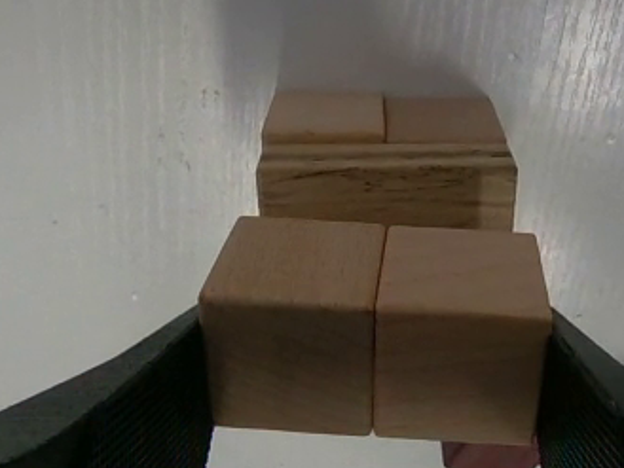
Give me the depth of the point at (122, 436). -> About 9.9 cm from the camera.
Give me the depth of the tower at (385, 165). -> About 16.6 cm from the camera.
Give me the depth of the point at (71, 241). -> About 23.5 cm from the camera.
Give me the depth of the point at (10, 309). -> About 25.0 cm from the camera.
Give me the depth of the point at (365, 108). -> About 19.1 cm from the camera.
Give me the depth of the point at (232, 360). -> About 13.3 cm from the camera.
